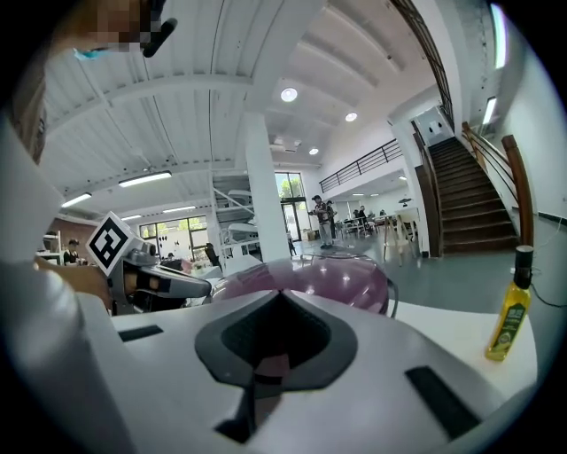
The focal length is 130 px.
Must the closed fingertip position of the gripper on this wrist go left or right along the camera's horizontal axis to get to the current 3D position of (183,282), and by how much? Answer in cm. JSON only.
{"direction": "left", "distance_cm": 12.5}

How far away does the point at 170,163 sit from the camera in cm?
223.5

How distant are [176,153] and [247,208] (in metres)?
2.128

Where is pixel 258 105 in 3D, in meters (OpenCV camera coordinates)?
(-0.318, -1.531, 1.364)

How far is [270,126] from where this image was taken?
5415 mm

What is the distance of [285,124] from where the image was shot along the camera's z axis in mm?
5498

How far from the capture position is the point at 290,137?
6.136 metres

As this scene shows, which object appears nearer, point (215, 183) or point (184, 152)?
point (215, 183)

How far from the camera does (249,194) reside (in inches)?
63.83

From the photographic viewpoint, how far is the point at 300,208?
307.54 inches

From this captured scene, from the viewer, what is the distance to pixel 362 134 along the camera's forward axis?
5.284 m

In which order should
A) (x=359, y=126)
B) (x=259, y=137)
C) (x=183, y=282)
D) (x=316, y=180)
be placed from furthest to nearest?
1. (x=316, y=180)
2. (x=359, y=126)
3. (x=259, y=137)
4. (x=183, y=282)

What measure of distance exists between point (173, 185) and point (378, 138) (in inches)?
322.00

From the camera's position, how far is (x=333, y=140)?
22.332 ft

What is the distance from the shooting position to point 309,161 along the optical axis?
7629 mm

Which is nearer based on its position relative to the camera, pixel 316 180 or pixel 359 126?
pixel 359 126

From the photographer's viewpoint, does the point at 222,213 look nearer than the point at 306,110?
Yes

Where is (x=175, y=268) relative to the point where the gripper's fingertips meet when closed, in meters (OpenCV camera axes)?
(-1.197, 0.437, 1.124)

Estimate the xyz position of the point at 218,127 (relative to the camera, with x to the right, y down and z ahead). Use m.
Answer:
(-1.071, -1.613, 1.803)

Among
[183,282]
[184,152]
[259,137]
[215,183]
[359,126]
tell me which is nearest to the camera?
[183,282]

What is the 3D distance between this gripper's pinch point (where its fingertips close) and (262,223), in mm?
1313

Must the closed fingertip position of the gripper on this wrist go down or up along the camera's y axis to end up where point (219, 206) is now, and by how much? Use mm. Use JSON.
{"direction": "up", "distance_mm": 433}

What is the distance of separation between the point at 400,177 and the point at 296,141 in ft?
17.816

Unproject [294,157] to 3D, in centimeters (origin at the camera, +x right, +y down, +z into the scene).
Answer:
(65.7, -386.6, 720.8)

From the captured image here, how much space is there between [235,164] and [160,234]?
4834mm

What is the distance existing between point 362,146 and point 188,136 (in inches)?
279.16

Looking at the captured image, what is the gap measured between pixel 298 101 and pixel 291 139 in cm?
201.7
